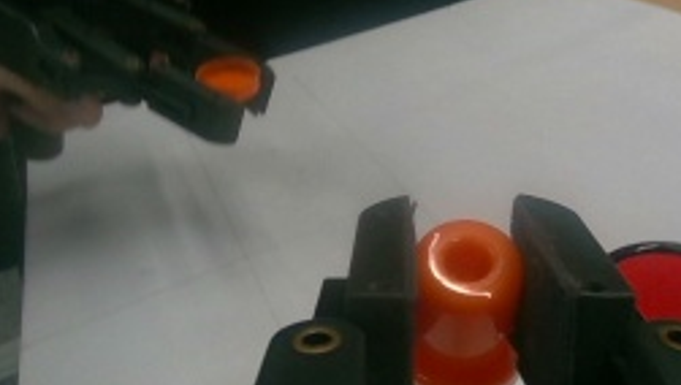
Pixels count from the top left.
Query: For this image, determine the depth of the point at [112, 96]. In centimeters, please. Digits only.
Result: 25.3
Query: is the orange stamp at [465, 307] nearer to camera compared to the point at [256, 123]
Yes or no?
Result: yes
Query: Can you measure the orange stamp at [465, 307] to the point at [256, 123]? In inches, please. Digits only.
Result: 14.2
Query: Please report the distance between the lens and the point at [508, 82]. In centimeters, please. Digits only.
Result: 40.9
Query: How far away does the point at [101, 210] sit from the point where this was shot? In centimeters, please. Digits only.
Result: 36.9
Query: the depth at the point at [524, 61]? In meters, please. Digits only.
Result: 0.431
